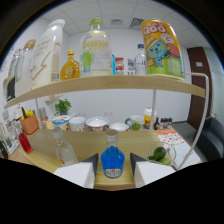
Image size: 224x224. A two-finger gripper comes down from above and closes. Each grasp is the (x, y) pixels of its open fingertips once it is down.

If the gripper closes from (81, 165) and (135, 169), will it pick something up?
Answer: No

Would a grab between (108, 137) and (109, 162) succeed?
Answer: Yes

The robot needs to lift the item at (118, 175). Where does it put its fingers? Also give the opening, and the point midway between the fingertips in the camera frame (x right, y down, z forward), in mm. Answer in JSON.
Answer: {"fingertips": [[90, 148], [133, 151]], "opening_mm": 67, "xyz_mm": [-1, 56, 122]}

